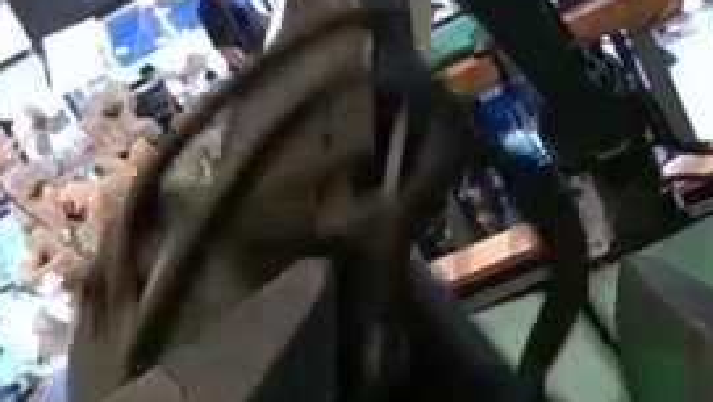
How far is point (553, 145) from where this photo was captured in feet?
2.030

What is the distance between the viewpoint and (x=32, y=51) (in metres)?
4.854

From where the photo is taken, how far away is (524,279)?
73.3 centimetres

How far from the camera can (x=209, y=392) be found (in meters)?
0.072

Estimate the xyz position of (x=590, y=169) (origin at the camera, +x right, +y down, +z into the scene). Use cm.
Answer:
(17.9, -2.4, 64.3)

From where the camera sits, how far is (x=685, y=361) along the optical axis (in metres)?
0.084

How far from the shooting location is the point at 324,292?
0.097 metres

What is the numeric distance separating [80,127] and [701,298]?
0.392 meters

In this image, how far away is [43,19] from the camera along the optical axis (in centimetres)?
481.7

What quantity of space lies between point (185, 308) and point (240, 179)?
3.3 cm

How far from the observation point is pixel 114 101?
0.442 m

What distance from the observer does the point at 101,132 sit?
43.2cm

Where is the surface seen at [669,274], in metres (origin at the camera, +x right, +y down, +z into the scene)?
(0.036, 0.008, 0.097)

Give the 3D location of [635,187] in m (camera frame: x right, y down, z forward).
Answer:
(0.219, -0.011, 0.659)
